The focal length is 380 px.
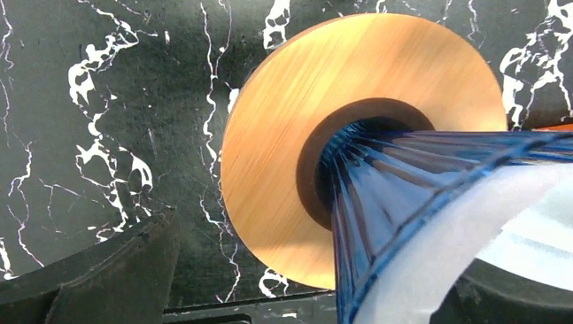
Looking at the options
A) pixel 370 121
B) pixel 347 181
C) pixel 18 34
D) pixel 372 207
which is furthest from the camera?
pixel 18 34

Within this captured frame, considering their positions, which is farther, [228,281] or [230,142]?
[228,281]

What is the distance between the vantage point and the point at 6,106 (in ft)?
0.844

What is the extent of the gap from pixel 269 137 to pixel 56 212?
232 millimetres

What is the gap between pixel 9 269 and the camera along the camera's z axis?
0.303 meters

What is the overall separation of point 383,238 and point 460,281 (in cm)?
1.8

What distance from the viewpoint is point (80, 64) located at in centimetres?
25.5

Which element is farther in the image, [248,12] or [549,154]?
[248,12]

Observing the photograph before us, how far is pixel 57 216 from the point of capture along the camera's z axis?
0.292m

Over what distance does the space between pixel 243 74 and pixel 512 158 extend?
0.706 ft

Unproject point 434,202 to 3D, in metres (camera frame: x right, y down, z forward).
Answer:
(0.030, 0.008, 0.079)

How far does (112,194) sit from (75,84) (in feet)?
0.280

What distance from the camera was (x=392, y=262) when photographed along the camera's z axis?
76mm

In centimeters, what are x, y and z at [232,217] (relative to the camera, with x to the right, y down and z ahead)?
(-2.2, 2.2, 15.3)

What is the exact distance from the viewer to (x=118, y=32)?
9.88 inches

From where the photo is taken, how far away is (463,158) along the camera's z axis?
0.089 metres

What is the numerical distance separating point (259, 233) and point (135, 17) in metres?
0.177

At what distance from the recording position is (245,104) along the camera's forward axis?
13.6cm

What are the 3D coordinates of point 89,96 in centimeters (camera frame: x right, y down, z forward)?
(-13.6, -4.6, 26.3)

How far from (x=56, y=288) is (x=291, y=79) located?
95 mm

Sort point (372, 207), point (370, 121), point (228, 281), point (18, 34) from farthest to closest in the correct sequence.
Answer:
point (228, 281), point (18, 34), point (370, 121), point (372, 207)

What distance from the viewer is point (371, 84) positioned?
0.141 meters

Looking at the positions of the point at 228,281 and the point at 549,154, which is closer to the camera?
the point at 549,154
